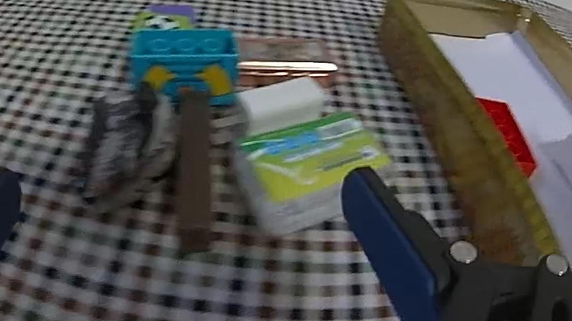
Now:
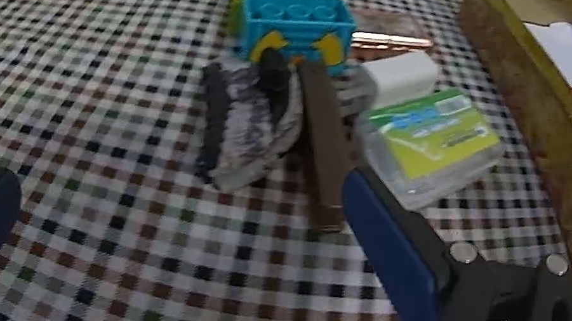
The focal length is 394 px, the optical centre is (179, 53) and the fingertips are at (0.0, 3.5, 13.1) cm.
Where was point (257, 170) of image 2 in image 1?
[130, 193]
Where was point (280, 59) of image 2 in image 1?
[152, 92]
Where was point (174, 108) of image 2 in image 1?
[71, 137]
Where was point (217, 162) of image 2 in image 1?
[87, 186]
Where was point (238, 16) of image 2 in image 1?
[132, 52]
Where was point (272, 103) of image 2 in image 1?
[144, 132]
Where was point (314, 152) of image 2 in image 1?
[180, 177]
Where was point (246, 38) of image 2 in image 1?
[134, 72]
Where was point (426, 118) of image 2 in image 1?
[304, 143]
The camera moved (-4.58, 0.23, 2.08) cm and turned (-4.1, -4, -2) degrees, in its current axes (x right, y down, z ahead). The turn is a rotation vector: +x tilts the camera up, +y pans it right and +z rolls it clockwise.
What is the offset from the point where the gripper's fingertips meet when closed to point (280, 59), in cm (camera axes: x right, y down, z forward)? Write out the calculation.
Same point in image 1: (152, 92)
Lens distortion: small
Without the rotation = (152, 92) rotated by (4.1, 4, 2) degrees = (179, 63)
Disparity in x = 179 - 280 = -101 px
Pixels from centre = 179 - 179 = 0 px
Depth = (focal length * move right - pixels from centre * move ahead) / disparity = (394 * (-4.58) - 0 * 2.08) / (-101) = (-1804.52 - 0) / (-101) = -1804.52 / (-101) = 17.9 cm
Right of the camera = (x - centre x) * depth / focal length = (280 - 179) * 17.9 / 394 = 4.6 cm
Down from the camera = (y - centre y) * depth / focal length = (59 - 53) * 17.9 / 394 = 0.3 cm
Offset = (right, down, depth) - fingertips = (4.6, 0.3, 17.9) - (0.0, 3.5, 13.1) = (4.6, -3.2, 4.8) cm
Would closing now pinch that exact spot? no
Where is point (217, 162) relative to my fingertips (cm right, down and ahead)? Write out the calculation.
Same point in image 1: (87, 186)
Lens distortion: small
Without the rotation = (87, 186) rotated by (4.1, 4, 2) degrees = (113, 151)
Disparity in x = 113 - 217 = -104 px
Pixels from centre = 113 - 179 = -66 px
Depth = (focal length * move right - pixels from centre * move ahead) / disparity = (394 * (-4.58) - (-66) * 2.08) / (-104) = (-1804.52 - (-137.28)) / (-104) = -1667.24 / (-104) = 16.0 cm
Right of the camera ≈ 1.6 cm
Down from the camera ≈ 4.6 cm
Offset = (right, down, depth) - fingertips = (1.6, 4.6, 16.0) - (0.0, 3.5, 13.1) = (1.6, 1.1, 2.9) cm
Would closing now pinch that exact spot? no
